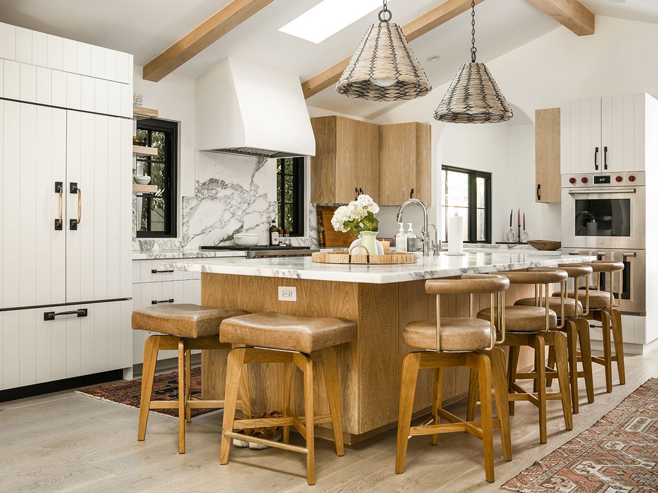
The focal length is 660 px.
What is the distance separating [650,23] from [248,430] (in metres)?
5.19

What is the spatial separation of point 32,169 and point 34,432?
62.3 inches

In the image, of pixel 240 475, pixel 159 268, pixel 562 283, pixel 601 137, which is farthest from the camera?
pixel 601 137

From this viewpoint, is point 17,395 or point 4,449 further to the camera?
point 17,395

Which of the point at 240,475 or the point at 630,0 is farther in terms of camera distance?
the point at 630,0

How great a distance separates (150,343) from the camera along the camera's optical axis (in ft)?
10.4

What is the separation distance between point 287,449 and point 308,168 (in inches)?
181

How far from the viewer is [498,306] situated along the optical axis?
3.16 metres

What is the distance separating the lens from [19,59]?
12.8ft

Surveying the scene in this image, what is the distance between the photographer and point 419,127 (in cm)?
728

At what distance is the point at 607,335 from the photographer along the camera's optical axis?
4226 mm

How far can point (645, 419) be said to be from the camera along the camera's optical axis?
3.57m

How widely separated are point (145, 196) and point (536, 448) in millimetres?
3790

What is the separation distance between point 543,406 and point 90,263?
289 cm

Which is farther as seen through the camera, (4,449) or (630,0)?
(630,0)

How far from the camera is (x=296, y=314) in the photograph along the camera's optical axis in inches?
127

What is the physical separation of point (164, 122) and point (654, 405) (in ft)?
14.0

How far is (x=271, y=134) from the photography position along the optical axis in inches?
229

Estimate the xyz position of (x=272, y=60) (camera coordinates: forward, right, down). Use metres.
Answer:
(5.91, -0.51, -1.68)

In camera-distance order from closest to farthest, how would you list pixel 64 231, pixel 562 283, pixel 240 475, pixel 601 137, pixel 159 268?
pixel 240 475
pixel 562 283
pixel 64 231
pixel 159 268
pixel 601 137

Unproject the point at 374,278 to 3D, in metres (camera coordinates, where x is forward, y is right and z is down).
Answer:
(2.60, 0.18, 0.13)

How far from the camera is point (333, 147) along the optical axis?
684 cm

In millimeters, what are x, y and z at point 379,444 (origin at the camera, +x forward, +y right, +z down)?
(3135, 242, 941)
